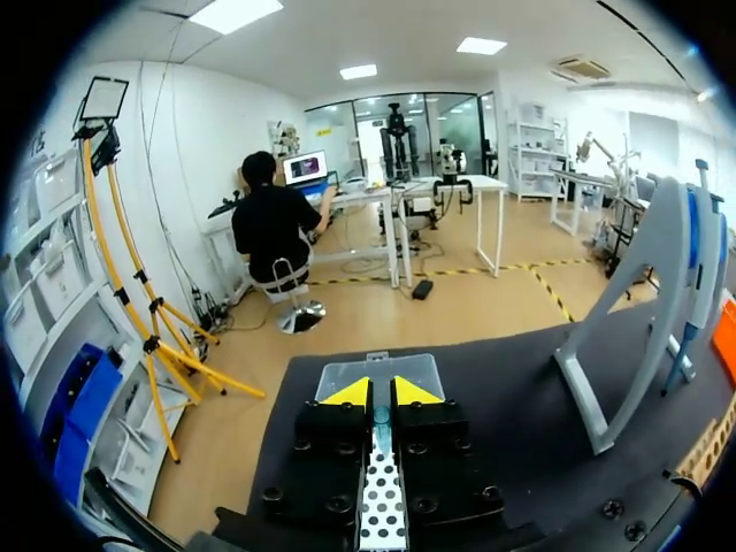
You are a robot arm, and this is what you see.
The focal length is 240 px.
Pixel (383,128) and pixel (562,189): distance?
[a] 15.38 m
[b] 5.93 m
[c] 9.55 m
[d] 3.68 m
[d]
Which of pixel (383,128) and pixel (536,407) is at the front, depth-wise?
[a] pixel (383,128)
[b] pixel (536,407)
[b]
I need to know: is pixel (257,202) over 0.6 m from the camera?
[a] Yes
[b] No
[a]
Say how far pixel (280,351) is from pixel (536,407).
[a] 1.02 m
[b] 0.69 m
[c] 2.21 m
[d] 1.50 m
[d]
